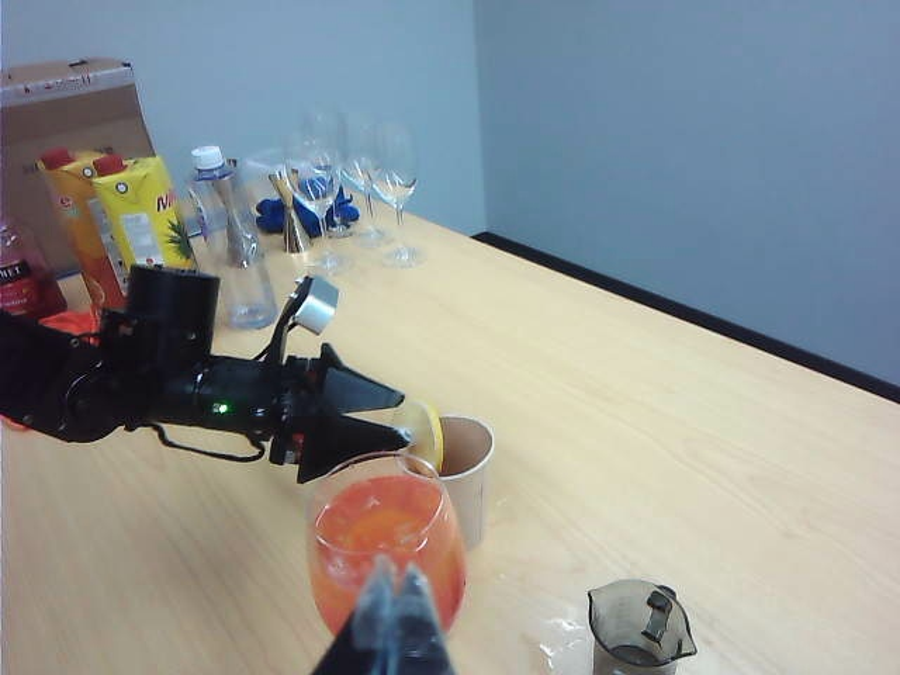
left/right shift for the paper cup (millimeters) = 10 to the right
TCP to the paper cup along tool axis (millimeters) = 335
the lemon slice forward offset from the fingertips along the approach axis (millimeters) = 332
